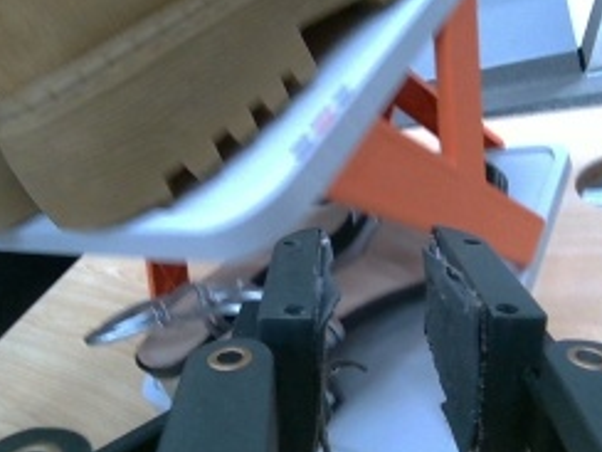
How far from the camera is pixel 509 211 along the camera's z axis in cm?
26.9

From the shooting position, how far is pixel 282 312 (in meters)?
0.079

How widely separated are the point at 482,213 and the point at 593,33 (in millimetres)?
1715

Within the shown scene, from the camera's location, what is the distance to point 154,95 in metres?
0.163

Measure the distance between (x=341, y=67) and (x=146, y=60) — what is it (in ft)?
0.216

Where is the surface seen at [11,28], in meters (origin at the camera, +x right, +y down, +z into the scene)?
(-0.080, -0.055, 0.154)

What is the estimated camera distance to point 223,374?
0.224ft

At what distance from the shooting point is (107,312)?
51.2cm

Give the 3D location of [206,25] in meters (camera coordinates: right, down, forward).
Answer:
(-0.029, -0.061, 0.167)

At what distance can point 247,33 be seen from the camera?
0.174m

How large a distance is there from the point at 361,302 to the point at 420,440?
0.076 m

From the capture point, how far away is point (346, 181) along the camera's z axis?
172 millimetres

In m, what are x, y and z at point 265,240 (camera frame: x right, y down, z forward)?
(-0.009, 0.004, 0.145)

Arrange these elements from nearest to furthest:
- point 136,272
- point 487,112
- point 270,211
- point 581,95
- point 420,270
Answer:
1. point 270,211
2. point 420,270
3. point 136,272
4. point 581,95
5. point 487,112

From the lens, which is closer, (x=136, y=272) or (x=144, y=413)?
(x=144, y=413)

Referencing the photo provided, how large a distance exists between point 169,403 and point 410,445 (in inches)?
7.08

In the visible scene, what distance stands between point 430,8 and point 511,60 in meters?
1.630

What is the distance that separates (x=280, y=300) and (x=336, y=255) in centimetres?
28.0

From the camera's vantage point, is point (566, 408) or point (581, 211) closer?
point (566, 408)

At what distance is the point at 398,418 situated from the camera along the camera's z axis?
0.262m

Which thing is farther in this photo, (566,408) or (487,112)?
(487,112)

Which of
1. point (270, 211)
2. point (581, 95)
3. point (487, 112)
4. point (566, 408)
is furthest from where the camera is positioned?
point (487, 112)

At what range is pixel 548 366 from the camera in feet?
0.222
